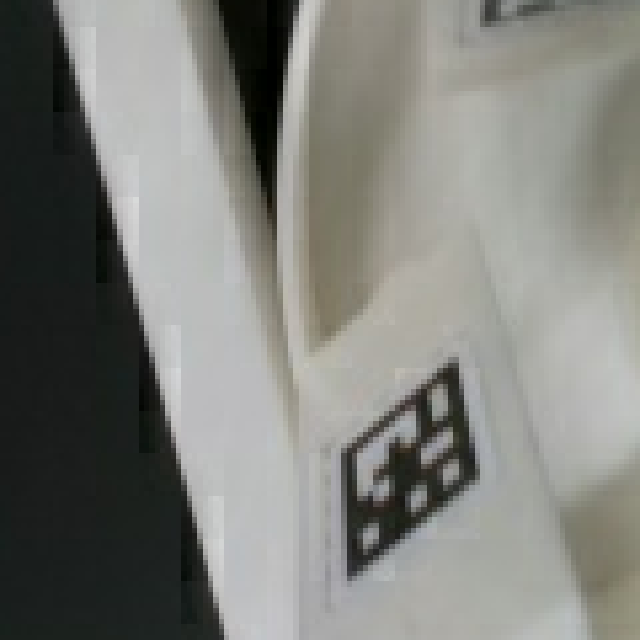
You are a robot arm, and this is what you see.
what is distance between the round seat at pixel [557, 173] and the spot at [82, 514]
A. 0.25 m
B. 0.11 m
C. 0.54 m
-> B. 0.11 m
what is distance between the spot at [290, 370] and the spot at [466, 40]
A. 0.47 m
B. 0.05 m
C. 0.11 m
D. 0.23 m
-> B. 0.05 m
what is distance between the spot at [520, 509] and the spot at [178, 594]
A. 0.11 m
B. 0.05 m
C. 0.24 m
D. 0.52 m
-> A. 0.11 m
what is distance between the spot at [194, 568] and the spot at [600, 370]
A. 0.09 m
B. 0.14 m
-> A. 0.09 m
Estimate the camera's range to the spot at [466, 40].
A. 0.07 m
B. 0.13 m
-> B. 0.13 m
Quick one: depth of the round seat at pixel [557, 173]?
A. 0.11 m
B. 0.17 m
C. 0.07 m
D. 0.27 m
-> B. 0.17 m
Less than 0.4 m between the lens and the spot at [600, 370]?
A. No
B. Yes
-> B. Yes
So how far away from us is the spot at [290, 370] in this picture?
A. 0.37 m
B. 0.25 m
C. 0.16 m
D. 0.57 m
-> C. 0.16 m
